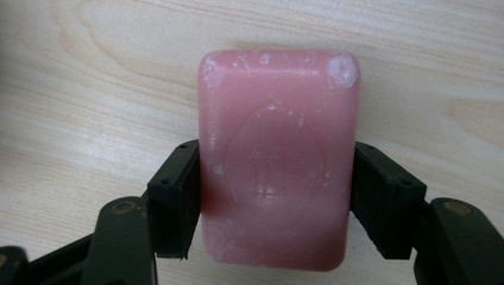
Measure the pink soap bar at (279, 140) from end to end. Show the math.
Real size ≈ 6.8 cm
Endpoints: (279, 50), (279, 266)
Apparent size = 266 - 50 = 216 px
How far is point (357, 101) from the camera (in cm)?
7.5
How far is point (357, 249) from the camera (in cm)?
11.9
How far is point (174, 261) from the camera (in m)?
0.131
